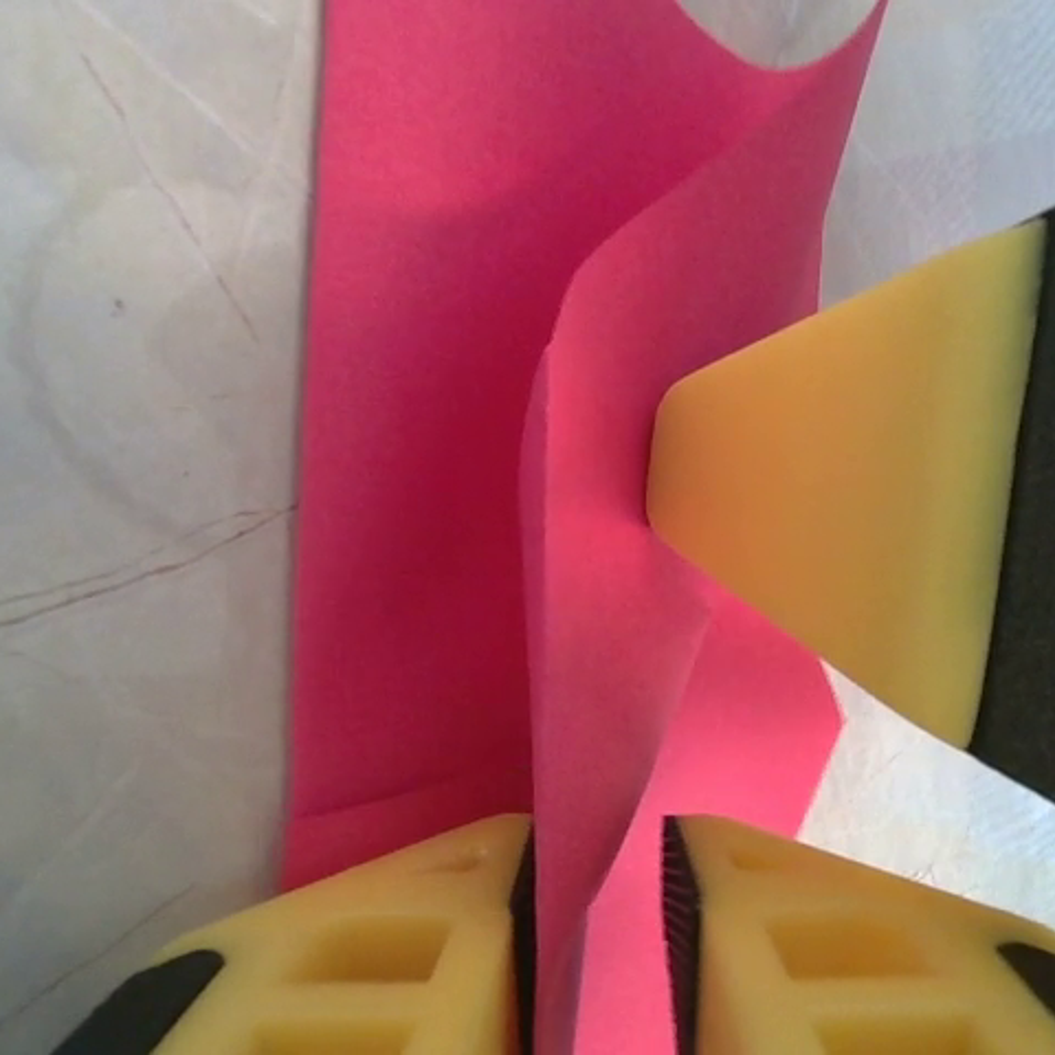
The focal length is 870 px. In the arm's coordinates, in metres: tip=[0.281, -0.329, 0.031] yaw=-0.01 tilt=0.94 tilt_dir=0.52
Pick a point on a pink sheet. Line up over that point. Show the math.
Pink sheet: at (574, 198)
Going straight down, the gripper lands at: (605, 856)
Offset right in the picture ≈ 0.006 m, after correcting for the viewing angle (in raw pixels, the point is left of the landing spot)
Offset up in the picture ≈ 0.073 m
Picture right, in the arm's axes = (cos(yaw), sin(yaw)) = (cos(-0.01), sin(-0.01)) = (1.000, -0.010)
Picture up, in the arm's axes = (-sin(yaw), cos(yaw)) = (0.010, 1.000)
Move = offset right × picture right + offset up × picture up = 0.006 × (1.000, -0.010) + 0.073 × (0.010, 1.000) = (0.007, 0.073) m
Target = tip + move = (0.281, -0.329) + (0.007, 0.073) = (0.288, -0.256) m
Length of the move = √(0.007² + 0.073²) = 0.073 m
Lined up before moving (within 0.02 m)? 0.073 ≥ 0.02, so no
